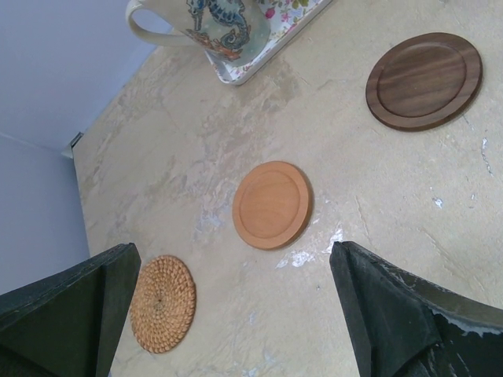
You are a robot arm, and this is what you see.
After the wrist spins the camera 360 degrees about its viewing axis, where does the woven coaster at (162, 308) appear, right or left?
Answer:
left
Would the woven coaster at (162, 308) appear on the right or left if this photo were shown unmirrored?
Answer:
left
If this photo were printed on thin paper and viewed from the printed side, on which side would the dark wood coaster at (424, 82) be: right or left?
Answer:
right
